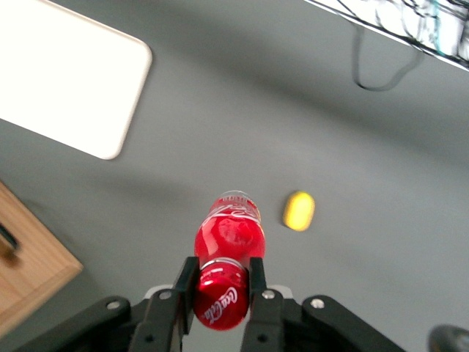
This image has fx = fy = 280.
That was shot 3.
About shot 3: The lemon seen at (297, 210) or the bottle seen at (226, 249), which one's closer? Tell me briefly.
The bottle is in front.
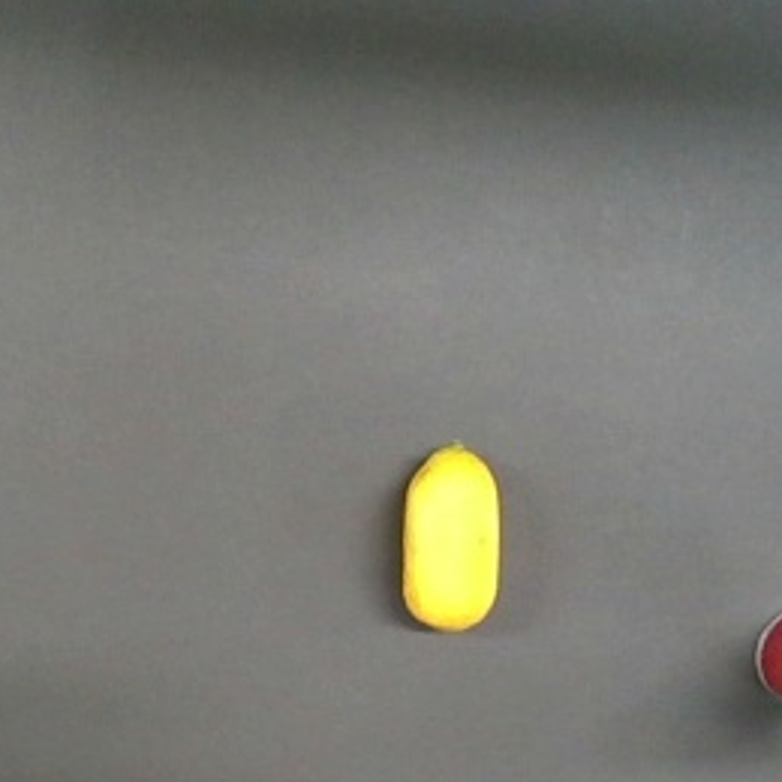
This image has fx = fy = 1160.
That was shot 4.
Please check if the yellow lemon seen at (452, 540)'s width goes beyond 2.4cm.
yes
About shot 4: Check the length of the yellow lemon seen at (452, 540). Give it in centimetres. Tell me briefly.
That's around 8.9cm.
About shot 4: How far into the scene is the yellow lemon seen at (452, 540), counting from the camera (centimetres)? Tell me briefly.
I'd estimate 53.1cm.
